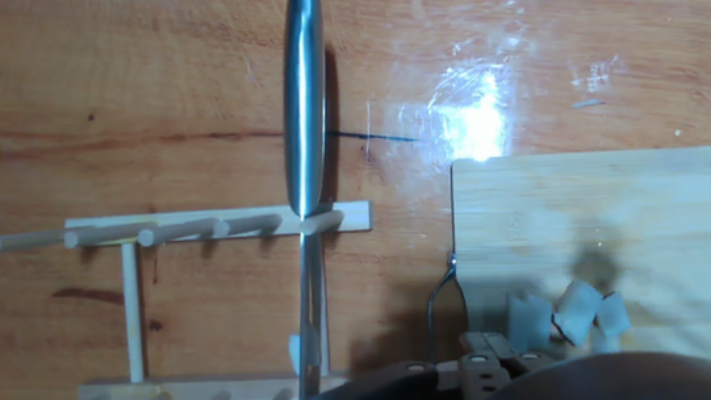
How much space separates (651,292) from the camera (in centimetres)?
36.9

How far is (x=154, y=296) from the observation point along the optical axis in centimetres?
43.3

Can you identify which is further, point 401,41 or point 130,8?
point 130,8

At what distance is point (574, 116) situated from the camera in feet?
1.285

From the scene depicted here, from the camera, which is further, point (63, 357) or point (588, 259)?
point (63, 357)

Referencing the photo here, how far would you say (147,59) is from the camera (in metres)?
0.433

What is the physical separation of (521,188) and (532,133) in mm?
42

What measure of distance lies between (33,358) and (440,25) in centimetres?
37.8

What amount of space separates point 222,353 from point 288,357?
0.156 ft

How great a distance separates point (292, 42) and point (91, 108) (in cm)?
19.9

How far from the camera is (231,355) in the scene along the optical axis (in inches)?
16.76

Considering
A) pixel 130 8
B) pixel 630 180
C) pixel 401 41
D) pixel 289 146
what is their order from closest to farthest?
pixel 289 146 → pixel 630 180 → pixel 401 41 → pixel 130 8

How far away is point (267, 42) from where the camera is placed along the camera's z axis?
16.58 inches

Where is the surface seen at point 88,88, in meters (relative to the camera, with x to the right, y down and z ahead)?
(-0.191, -0.079, 0.439)

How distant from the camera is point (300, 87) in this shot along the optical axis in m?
0.313

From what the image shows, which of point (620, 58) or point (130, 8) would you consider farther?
point (130, 8)

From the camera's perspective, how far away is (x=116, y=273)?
43.7cm

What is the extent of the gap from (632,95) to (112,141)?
0.361m

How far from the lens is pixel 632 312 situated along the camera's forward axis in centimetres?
37.1

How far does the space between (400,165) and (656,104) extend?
17.3 centimetres

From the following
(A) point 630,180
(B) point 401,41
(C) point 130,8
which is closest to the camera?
(A) point 630,180

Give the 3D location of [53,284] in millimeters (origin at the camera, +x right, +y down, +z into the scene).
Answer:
(-219, 62, 443)

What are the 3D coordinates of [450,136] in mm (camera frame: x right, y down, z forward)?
(65, -43, 403)
